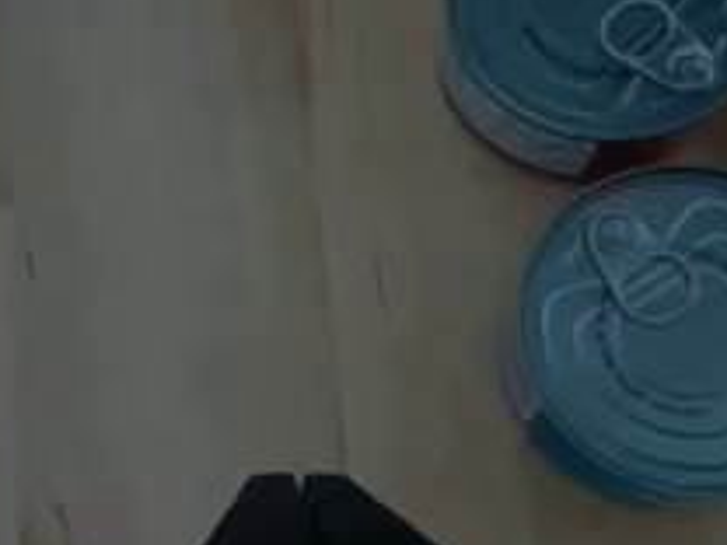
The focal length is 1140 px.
**From point column 403, row 487, how far is point column 470, row 480? In centimeters, please. Tell me briefly.**
It's about 1.8 centimeters.

**Determine whether point column 435, row 434 is located at a distance greater than 20 centimeters from the camera. Yes or no?**
Yes.

**Estimate the distance that separates point column 117, row 375 and point column 697, row 57. In centimeters, please. Tell me briefly.**
The distance is about 17.9 centimeters.

**What's the z-distance of point column 120, row 403 from the camera? In centimeters, please. Tell me briefly.**
Roughly 31.4 centimeters.

**Measure how far point column 435, row 434 and point column 487, row 462 are from each other. In centimeters, please. Tell me briefly.**
approx 1.6 centimeters

**Under 70 centimeters from the camera, point column 403, row 487? Yes or no?**
Yes.

